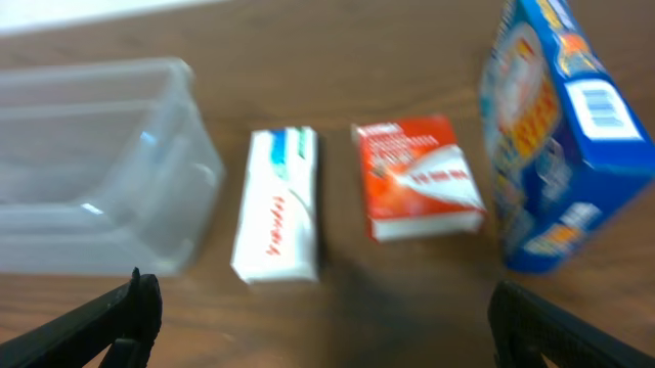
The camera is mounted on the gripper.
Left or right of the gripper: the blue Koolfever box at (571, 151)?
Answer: right
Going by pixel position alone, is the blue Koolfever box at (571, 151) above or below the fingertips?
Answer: above
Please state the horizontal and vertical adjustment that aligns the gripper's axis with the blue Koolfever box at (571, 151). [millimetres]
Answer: right by 105, then up by 25
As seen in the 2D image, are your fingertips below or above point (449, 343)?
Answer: above
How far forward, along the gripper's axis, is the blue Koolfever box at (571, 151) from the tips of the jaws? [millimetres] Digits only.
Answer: 62
